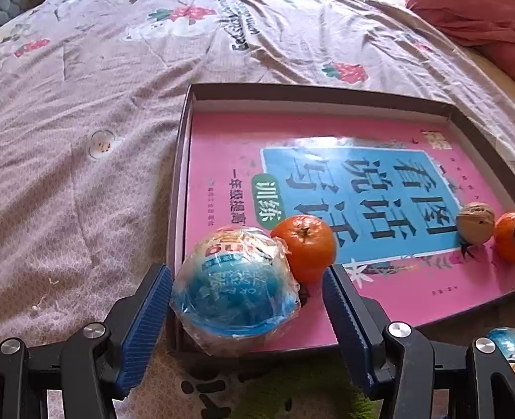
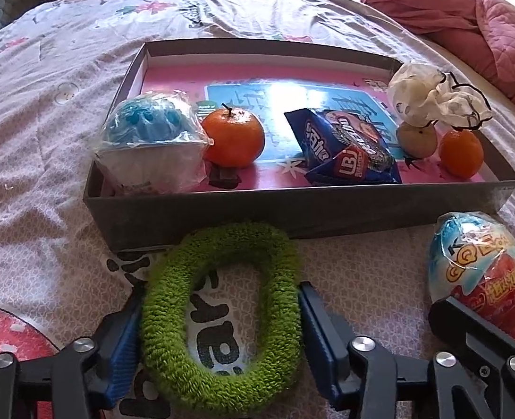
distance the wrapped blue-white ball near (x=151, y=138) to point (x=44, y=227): 9.2 cm
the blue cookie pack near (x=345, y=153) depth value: 14.5 cm
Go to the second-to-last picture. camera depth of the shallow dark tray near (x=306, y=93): 27.3 cm
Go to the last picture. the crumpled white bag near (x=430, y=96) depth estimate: 16.8 cm
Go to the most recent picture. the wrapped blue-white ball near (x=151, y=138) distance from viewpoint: 9.9 cm
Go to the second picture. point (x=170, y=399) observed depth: 7.7 cm
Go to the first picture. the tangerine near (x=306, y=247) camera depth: 15.6 cm
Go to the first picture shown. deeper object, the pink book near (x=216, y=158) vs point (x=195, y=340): The pink book near (x=216, y=158)
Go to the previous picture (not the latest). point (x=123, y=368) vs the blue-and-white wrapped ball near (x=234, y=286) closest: Point (x=123, y=368)
